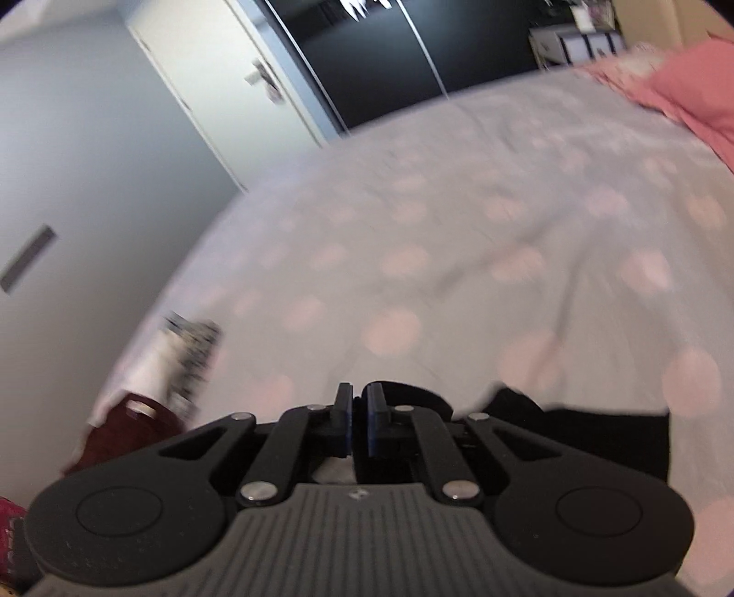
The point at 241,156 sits 237.7 centimetres from the camera.
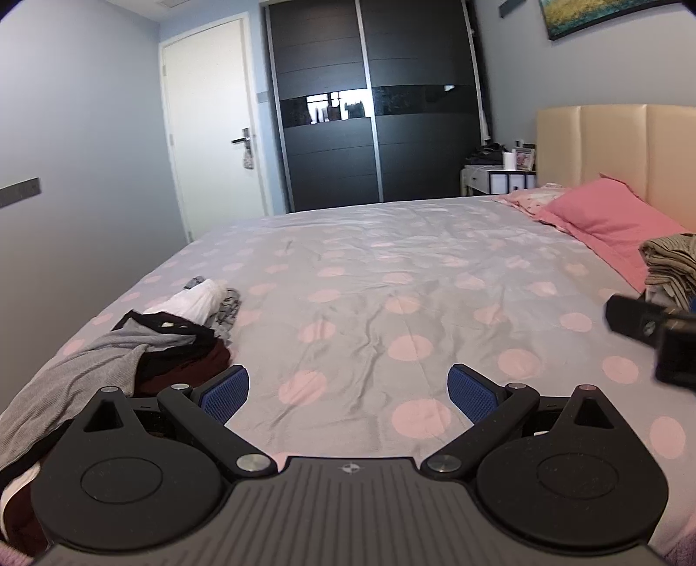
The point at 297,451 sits 34.5 centimetres from the camera.
